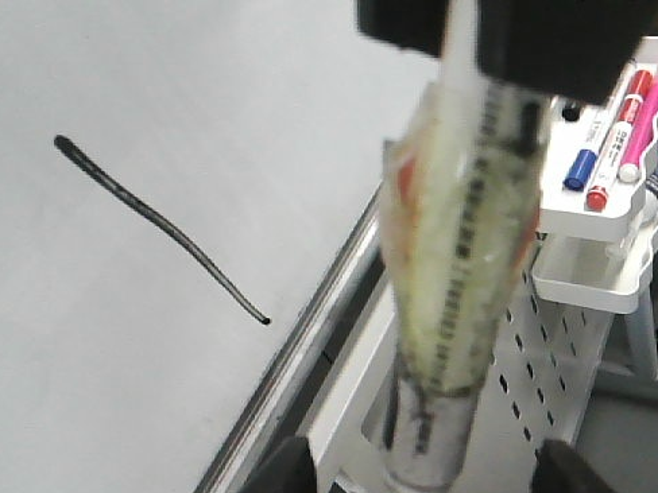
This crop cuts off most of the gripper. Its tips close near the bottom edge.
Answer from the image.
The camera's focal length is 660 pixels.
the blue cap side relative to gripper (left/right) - right
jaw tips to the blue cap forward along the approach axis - 39.0 cm
